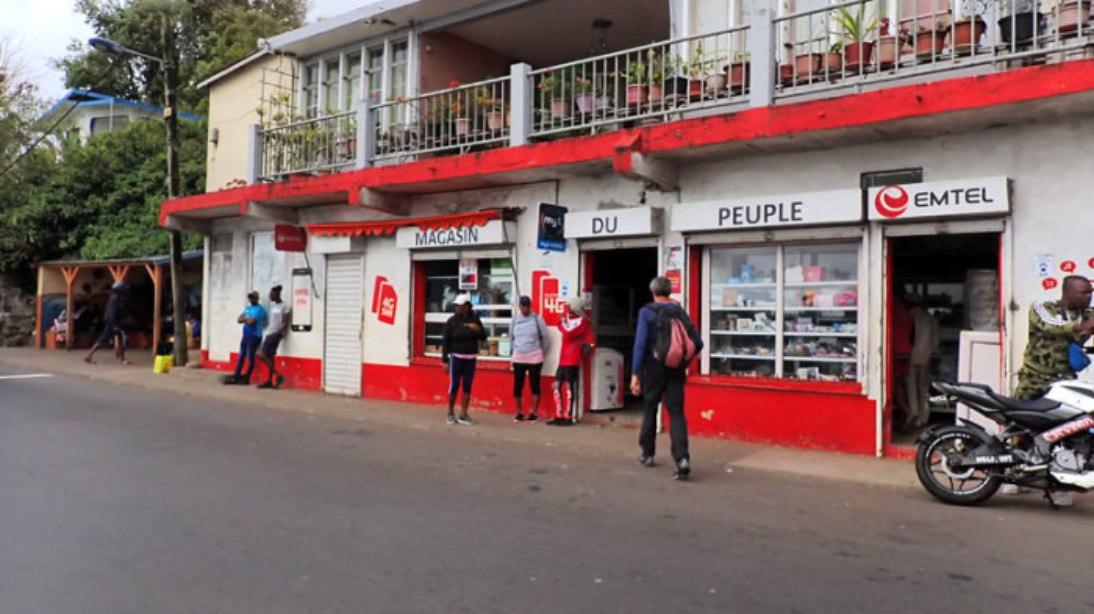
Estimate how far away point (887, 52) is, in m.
8.234
